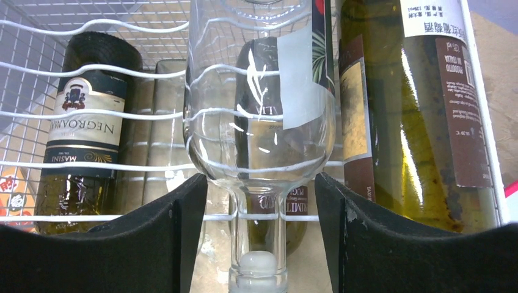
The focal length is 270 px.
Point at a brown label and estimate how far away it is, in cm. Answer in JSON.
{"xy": [461, 102], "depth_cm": 13.2}
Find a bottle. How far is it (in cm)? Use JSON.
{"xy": [416, 167], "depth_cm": 13.1}
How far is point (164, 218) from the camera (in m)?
0.087
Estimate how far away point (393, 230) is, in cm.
7.0
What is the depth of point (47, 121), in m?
0.336
